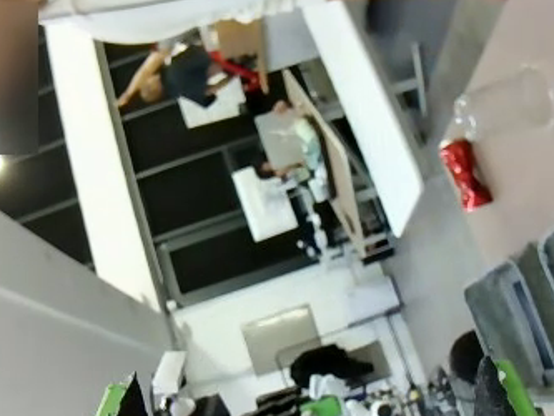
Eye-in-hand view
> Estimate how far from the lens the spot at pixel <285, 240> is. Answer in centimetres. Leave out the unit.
567.3
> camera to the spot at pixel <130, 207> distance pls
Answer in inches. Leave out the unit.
205.7
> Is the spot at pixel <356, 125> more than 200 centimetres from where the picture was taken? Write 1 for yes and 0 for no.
1
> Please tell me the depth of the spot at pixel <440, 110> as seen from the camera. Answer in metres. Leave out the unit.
3.601
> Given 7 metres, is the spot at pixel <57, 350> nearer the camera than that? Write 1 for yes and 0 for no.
1
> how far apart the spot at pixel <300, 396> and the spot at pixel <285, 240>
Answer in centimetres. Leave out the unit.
504.2
